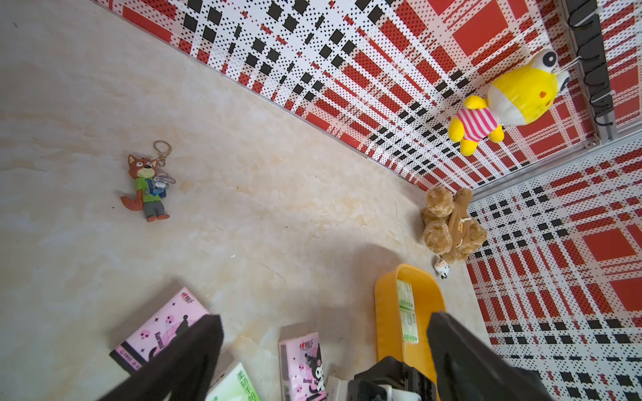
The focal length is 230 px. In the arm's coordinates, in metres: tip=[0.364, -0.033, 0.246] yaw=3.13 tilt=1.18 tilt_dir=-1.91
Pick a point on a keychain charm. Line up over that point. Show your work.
Keychain charm: at (152, 182)
Spot straight below the gripper: (195, 347)
Error right in the image ≈ -0.098 m
Error up in the image ≈ 0.157 m
Image right, in the arm's axes = (cos(yaw), sin(yaw)) = (cos(3.13), sin(3.13)) = (-1.000, 0.012)
Image up, in the arm's axes = (-sin(yaw), cos(yaw)) = (-0.012, -1.000)
Move = error right × image right + error up × image up = -0.098 × (-1.000, 0.012) + 0.157 × (-0.012, -1.000) = (0.096, -0.158) m
Target = tip + move = (0.364, -0.033) + (0.096, -0.158) = (0.460, -0.191) m
Distance to move = √(0.096² + (-0.158)²) = 0.185 m
Lined up before the move (within 0.02 m)? 0.185 ≥ 0.02, so no
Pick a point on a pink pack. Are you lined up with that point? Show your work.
Pink pack: at (299, 351)
Spot straight below the gripper: (195, 347)
Error right in the image ≈ 0.123 m
Error up in the image ≈ -0.004 m
Image right, in the arm's axes = (cos(yaw), sin(yaw)) = (cos(3.13), sin(3.13)) = (-1.000, 0.012)
Image up, in the arm's axes = (-sin(yaw), cos(yaw)) = (-0.012, -1.000)
Move = error right × image right + error up × image up = 0.123 × (-1.000, 0.012) + (-0.004) × (-0.012, -1.000) = (-0.123, 0.005) m
Target = tip + move = (0.364, -0.033) + (-0.123, 0.005) = (0.241, -0.028) m
Distance to move = √((-0.123)² + 0.005²) = 0.123 m
Lined up (within 0.02 m)? 0.123 ≥ 0.02, so no
